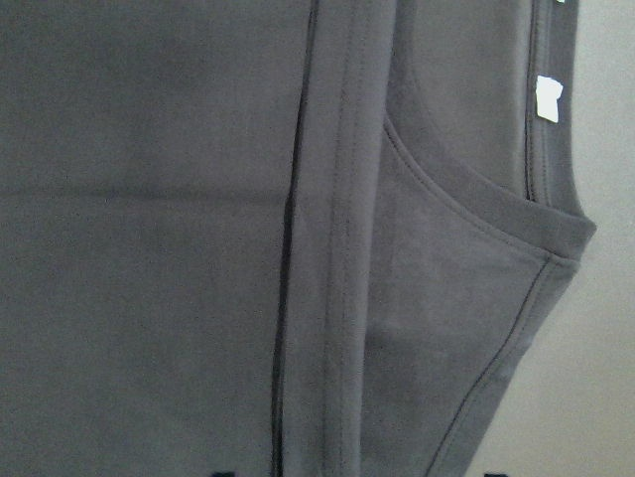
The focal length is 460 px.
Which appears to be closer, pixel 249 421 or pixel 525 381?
pixel 249 421

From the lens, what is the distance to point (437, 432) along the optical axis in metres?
0.181

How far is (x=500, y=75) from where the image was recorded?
0.665 ft

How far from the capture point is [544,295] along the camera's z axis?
0.640ft

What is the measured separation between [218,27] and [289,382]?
139 millimetres

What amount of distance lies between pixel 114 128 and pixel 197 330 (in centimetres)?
8.0

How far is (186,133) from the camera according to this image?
17.3 cm

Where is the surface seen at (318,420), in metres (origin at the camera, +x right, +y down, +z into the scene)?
(0.000, 0.068, 0.170)

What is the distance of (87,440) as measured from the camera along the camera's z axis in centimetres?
15.7

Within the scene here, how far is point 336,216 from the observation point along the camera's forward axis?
18.1 centimetres

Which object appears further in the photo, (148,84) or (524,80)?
(524,80)

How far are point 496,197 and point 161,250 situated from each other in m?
0.138

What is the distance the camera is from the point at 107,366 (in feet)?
0.525

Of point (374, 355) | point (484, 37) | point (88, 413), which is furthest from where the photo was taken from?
point (484, 37)

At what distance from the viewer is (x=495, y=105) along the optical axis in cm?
20.1

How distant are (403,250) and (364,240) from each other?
1.7cm

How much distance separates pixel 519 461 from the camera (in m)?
0.188

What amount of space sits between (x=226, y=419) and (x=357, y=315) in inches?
2.42

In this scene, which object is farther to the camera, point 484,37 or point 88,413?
point 484,37

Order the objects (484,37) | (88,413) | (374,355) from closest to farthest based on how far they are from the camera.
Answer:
(88,413) → (374,355) → (484,37)

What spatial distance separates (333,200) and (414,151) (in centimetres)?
4.1

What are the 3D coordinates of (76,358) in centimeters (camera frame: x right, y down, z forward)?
(-8.4, 4.2, 15.8)

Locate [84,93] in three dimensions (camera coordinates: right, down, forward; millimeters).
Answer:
(-86, -52, 168)
